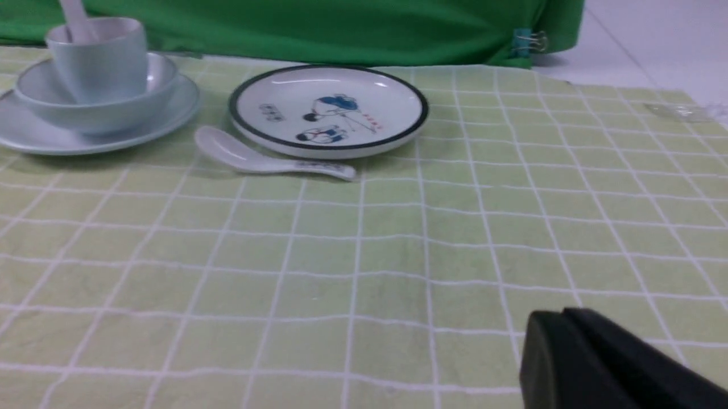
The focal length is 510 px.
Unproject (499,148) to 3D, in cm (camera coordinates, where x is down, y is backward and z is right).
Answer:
(-6.3, -49.9, 12.0)

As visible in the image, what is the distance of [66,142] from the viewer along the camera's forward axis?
17.48 inches

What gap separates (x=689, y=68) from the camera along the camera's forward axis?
72.1 cm

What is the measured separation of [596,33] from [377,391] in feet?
2.587

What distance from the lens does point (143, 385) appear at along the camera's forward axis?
26.1cm

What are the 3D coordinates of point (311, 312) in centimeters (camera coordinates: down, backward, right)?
(5.9, -30.8, -3.8)

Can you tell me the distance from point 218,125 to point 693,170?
447 millimetres

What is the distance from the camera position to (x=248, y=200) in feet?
1.338

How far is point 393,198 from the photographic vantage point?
1.365 feet

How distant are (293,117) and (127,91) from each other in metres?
0.147

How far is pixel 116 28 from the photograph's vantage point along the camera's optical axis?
1.490 feet

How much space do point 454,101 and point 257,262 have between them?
1.119 ft

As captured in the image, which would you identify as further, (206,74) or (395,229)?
(206,74)

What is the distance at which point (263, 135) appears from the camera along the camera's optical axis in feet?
1.478

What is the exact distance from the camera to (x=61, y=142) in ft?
1.457

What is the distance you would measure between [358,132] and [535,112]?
0.704 feet

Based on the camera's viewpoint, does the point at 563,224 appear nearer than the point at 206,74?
Yes

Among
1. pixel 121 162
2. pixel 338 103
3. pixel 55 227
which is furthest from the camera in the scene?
pixel 338 103

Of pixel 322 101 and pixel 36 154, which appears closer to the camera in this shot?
pixel 36 154

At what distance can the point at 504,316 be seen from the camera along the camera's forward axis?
0.311 meters

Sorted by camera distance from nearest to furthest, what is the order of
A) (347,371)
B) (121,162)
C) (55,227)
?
(347,371) → (55,227) → (121,162)

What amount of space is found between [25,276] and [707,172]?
0.547m

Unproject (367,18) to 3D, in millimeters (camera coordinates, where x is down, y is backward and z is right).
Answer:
(-230, -606, -8)
